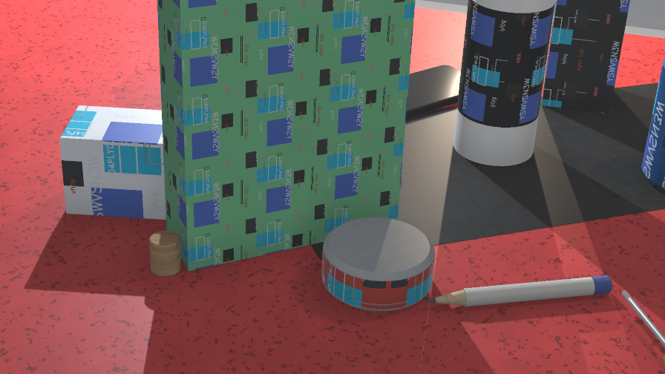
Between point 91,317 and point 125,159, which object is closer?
point 91,317

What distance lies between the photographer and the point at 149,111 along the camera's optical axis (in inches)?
37.03

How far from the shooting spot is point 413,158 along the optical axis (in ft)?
3.403

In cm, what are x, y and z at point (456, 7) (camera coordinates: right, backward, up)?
(29.1, -262.8, 42.3)

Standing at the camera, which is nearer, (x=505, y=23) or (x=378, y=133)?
(x=378, y=133)

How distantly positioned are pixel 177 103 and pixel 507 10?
0.316 m

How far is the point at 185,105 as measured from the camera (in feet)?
2.597

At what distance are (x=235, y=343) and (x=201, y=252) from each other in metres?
0.098

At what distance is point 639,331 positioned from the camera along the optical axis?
82.0 cm

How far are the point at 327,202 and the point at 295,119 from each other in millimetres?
85

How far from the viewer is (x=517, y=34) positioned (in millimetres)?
966

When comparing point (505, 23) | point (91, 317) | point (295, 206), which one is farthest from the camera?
point (505, 23)

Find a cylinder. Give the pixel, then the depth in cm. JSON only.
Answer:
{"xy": [165, 253], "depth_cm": 84.5}

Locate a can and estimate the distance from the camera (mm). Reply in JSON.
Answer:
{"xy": [378, 264], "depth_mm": 819}

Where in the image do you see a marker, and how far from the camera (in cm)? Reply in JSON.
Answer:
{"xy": [527, 292], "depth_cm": 83.9}

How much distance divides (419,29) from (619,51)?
286mm

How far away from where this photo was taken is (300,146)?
2.792 ft

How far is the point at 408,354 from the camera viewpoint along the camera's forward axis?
78.6 cm

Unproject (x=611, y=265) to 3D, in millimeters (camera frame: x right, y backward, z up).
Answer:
(224, -895, -63)

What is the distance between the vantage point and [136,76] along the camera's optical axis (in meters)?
1.170
